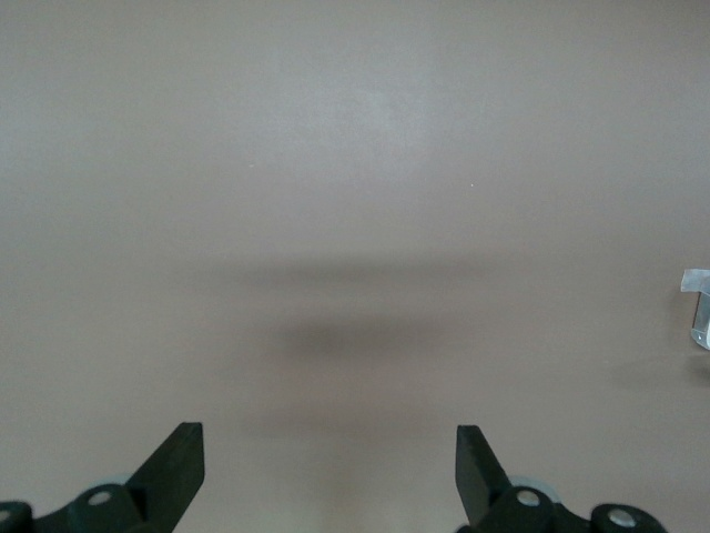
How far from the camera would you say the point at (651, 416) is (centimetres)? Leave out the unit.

59.9

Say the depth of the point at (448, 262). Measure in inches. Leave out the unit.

21.8

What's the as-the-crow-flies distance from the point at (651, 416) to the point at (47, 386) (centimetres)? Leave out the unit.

84.5

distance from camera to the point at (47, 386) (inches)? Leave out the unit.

23.2

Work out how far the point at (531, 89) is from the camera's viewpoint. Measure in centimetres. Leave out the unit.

51.0

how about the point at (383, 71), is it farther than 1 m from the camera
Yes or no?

no

